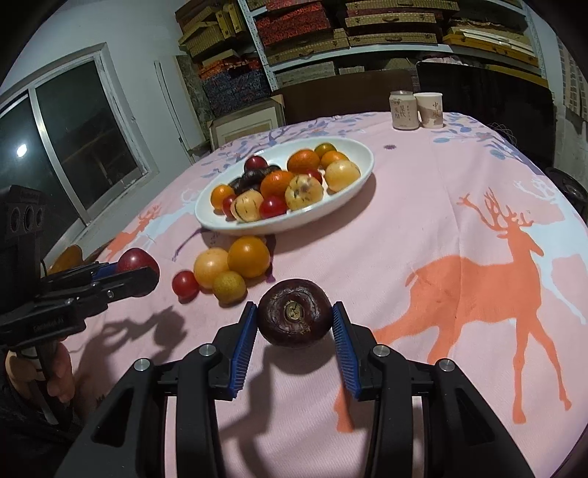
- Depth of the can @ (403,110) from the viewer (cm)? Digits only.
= 38.6
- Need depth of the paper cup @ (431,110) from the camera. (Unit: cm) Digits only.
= 36.5
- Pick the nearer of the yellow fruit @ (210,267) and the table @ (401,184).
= yellow fruit
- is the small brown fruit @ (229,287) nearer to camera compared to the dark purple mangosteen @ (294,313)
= No
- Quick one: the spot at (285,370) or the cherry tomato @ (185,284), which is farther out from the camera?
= cherry tomato @ (185,284)
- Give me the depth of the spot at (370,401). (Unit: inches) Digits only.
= 4.0
